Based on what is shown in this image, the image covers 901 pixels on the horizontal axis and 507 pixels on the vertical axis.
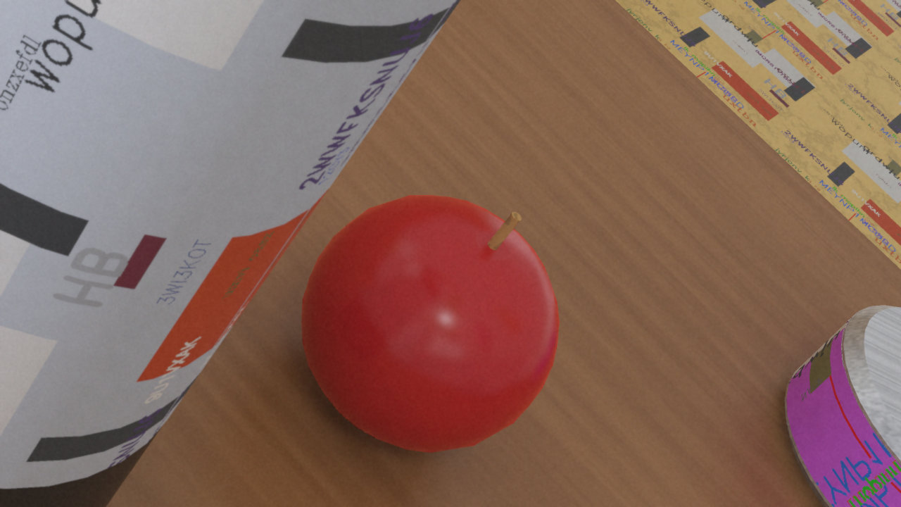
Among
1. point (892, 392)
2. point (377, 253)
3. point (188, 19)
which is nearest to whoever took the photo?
point (188, 19)

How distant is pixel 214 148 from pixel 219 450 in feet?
0.48

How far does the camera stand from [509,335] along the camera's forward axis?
35.6 cm

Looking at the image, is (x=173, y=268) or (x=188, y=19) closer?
(x=188, y=19)

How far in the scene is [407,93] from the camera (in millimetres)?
494

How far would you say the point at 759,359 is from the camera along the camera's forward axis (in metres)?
0.50

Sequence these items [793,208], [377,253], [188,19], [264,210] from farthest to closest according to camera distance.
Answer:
1. [793,208]
2. [377,253]
3. [264,210]
4. [188,19]

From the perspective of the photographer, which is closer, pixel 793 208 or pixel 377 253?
pixel 377 253

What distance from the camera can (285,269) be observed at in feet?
1.34

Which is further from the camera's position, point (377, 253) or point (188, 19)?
point (377, 253)

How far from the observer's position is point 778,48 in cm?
261.5

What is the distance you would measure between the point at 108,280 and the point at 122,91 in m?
0.04

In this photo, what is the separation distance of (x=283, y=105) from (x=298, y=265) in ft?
0.63

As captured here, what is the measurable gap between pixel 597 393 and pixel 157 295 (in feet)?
0.71

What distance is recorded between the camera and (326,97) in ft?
0.74

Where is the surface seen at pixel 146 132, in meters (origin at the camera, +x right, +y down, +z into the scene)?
(-0.041, -0.016, 0.218)

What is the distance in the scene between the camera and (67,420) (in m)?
0.26

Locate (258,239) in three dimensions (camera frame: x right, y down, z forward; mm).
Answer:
(-29, -2, 249)

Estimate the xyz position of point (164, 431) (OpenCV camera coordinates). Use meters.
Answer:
(-0.062, 0.038, 0.353)

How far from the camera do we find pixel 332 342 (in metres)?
0.36

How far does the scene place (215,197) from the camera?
9.12 inches

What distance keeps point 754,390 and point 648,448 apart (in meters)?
0.06
